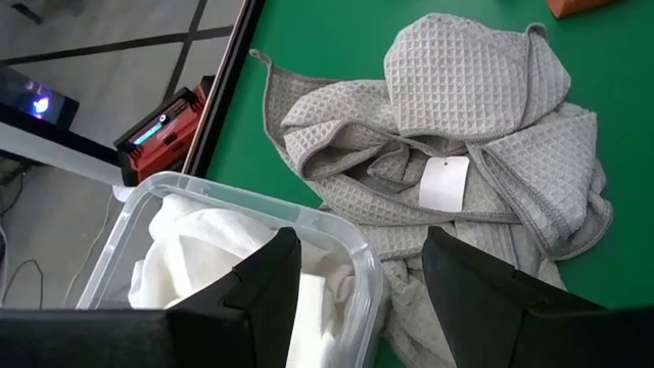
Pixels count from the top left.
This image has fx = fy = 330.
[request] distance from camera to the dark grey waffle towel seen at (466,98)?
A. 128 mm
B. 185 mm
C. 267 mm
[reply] C. 267 mm
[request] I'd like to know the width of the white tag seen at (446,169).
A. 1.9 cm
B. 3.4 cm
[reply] B. 3.4 cm
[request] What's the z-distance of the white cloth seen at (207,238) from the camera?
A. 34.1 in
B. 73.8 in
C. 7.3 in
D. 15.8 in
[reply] C. 7.3 in
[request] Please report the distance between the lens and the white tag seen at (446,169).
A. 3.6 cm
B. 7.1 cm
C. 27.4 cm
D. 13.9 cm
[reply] C. 27.4 cm
